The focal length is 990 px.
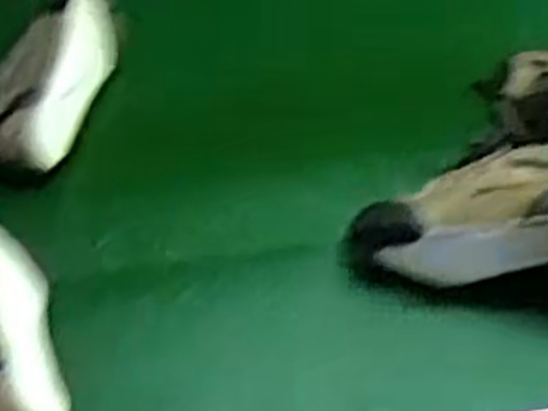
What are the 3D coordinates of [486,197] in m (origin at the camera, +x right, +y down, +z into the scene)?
(0.202, -0.008, 0.936)

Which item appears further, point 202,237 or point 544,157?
point 202,237

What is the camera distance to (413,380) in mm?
994

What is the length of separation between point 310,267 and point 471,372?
0.194 metres

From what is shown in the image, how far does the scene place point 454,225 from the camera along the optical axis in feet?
3.066

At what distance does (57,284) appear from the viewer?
1.008 metres

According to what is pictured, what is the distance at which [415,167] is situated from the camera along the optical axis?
3.581ft

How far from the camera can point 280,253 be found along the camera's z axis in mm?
1044

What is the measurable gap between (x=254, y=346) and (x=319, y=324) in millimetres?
68

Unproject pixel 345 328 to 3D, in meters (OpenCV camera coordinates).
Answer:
(0.072, 0.123, 0.996)

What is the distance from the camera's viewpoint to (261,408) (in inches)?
39.47

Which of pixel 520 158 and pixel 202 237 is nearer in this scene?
pixel 520 158

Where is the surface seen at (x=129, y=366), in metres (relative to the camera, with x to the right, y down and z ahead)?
(-0.141, 0.157, 0.988)

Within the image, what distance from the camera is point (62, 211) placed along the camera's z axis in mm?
1073

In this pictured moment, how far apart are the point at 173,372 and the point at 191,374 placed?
0.018 metres

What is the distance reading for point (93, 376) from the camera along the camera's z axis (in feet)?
3.219

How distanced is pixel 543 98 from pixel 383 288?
25.1cm

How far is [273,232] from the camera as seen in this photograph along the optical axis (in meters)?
1.085

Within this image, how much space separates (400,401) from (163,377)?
237 mm

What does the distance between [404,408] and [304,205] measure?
9.45 inches
